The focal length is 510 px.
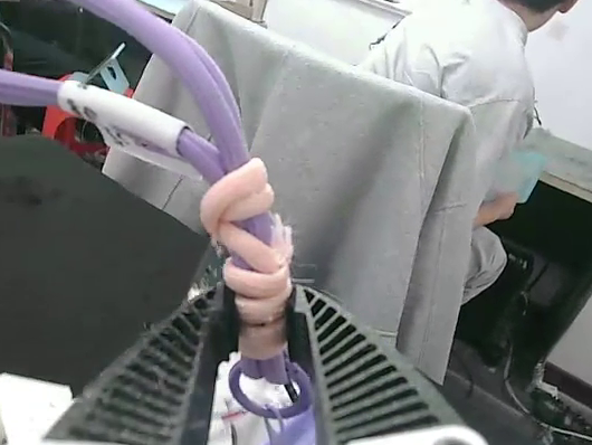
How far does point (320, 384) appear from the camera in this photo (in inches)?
3.67

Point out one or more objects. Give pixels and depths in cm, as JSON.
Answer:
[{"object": "pink knot", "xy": [254, 249], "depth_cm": 11.9}]

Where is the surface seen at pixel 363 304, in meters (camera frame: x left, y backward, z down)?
(-0.084, -0.635, 0.102)

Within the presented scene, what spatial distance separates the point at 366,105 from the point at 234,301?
470 mm

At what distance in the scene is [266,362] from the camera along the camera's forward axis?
13.3 cm

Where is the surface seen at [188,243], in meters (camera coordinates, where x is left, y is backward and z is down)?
(0.121, -0.569, 0.023)

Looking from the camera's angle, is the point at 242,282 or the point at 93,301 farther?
the point at 93,301

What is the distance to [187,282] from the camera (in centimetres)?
51.4

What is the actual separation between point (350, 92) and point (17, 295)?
0.387 metres

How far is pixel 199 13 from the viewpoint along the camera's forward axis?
61.0 cm

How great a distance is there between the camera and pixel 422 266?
0.624m

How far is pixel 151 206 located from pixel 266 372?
512mm

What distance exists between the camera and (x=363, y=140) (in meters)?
0.572

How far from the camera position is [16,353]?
39.4 cm

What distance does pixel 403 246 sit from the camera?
59.4 centimetres

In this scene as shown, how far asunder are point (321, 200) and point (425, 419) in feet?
1.736

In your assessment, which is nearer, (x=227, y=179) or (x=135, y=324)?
(x=227, y=179)

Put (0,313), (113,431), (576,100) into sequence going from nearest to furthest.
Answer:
(113,431), (0,313), (576,100)
